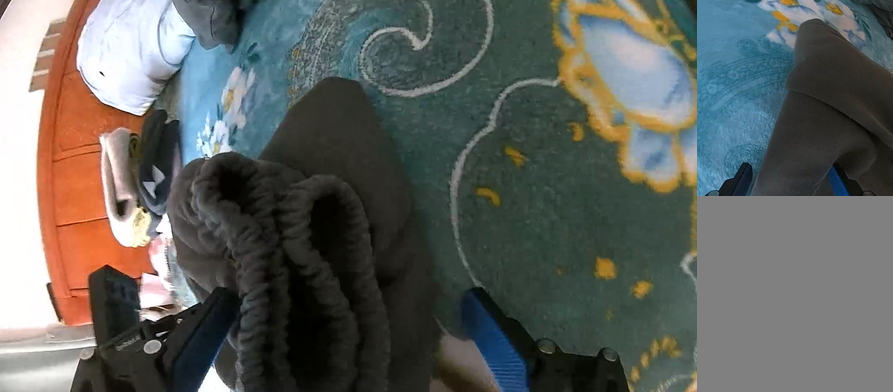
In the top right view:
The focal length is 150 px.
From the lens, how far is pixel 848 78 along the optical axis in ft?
0.390

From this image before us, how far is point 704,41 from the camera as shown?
0.474 ft

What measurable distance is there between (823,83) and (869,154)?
0.247ft

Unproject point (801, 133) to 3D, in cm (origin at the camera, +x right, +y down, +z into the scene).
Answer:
(0.5, 2.7, 10.8)

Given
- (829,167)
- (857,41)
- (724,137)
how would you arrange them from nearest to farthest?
1. (829,167)
2. (724,137)
3. (857,41)

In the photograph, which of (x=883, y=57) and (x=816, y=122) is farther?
(x=883, y=57)

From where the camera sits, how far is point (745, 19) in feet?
0.544

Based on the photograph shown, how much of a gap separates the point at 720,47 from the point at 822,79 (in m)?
0.124

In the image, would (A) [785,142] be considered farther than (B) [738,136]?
No

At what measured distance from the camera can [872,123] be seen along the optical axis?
11.5 centimetres

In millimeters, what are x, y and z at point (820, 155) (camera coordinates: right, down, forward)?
(20, 43, 103)

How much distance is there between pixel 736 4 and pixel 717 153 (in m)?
0.192

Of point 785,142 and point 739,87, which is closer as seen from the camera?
point 785,142

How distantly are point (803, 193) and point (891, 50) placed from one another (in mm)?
329

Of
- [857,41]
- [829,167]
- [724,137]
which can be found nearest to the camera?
[829,167]

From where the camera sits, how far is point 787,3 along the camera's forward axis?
187 mm

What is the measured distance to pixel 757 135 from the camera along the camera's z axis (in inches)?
6.31

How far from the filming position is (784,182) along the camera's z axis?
0.324 feet

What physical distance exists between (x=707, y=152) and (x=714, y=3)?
7.50 inches

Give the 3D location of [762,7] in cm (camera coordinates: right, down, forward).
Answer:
(-4.1, -12.7, 17.4)

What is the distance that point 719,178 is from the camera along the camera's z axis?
13.6cm

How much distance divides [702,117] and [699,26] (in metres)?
0.114

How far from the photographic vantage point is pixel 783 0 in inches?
7.26
